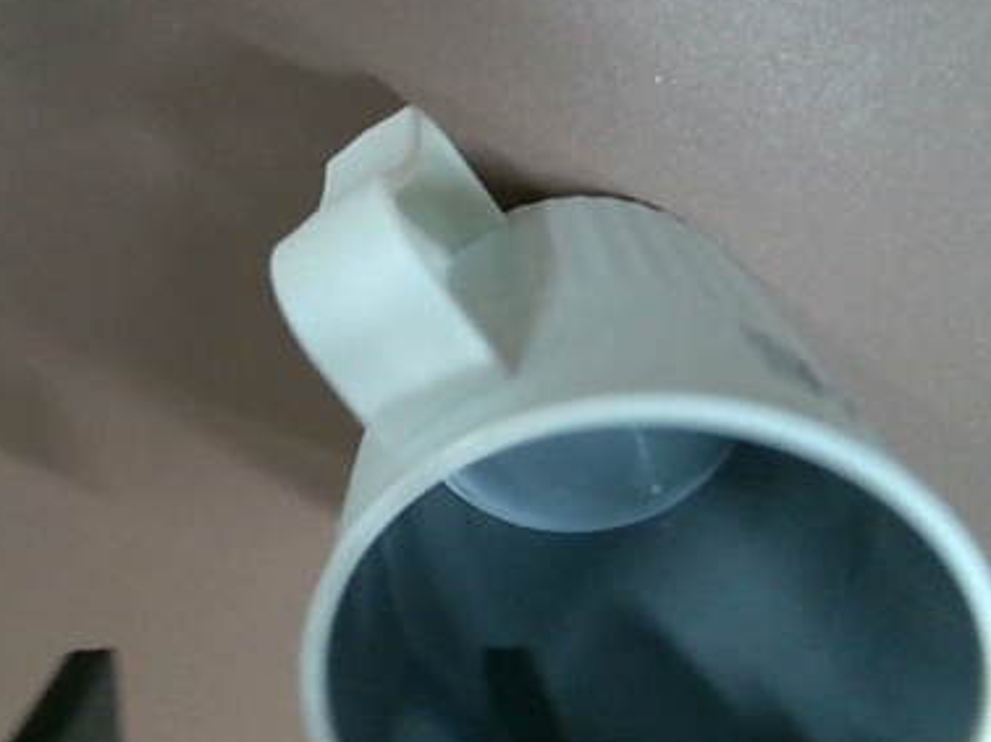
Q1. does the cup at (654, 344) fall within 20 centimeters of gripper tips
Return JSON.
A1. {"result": true}

